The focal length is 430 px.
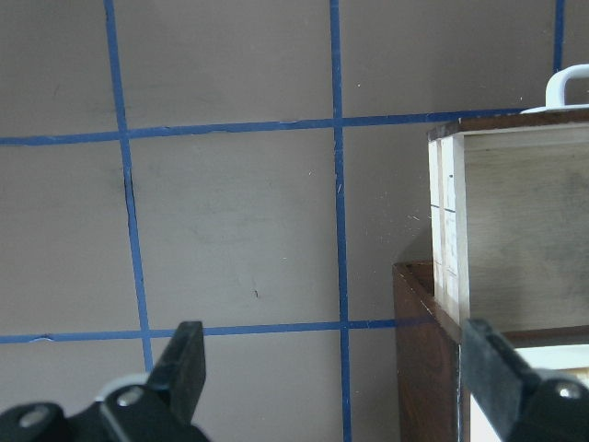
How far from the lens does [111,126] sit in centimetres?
47.8

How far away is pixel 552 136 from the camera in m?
0.35

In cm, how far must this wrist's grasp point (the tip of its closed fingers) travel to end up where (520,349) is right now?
19.7

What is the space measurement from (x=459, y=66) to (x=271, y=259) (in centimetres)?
29.8

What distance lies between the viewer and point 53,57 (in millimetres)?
467

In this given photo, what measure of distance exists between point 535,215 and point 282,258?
10.40 inches

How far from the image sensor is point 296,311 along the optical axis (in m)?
0.51

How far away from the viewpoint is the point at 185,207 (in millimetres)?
492

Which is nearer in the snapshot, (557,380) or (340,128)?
(557,380)

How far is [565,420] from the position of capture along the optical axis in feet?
0.28

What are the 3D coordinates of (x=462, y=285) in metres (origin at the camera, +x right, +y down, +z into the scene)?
(0.121, 0.050, 0.325)

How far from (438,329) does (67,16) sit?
1.594ft

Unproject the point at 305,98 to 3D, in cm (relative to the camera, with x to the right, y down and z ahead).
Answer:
(0.3, -13.3, 47.2)

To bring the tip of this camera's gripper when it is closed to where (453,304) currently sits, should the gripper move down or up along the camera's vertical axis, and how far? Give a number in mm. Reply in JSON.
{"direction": "down", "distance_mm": 27}

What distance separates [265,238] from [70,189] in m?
0.23

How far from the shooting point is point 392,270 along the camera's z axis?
0.50 m

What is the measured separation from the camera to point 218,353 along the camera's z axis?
52.0cm

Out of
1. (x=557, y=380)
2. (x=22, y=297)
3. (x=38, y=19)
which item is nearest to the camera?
(x=557, y=380)

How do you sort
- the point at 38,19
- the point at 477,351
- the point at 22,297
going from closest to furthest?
the point at 477,351 → the point at 38,19 → the point at 22,297

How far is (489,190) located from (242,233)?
266 millimetres

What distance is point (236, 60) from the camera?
466 millimetres

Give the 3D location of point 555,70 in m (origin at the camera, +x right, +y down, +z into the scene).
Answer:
(0.276, -0.163, 0.466)

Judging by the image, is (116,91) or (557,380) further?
(116,91)

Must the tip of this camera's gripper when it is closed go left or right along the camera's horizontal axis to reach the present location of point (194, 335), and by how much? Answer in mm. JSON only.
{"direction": "left", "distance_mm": 45}

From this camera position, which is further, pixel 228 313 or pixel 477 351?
pixel 228 313

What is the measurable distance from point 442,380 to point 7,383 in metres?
0.52

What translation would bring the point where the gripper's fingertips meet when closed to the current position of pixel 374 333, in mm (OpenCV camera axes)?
(75, 98, 356)
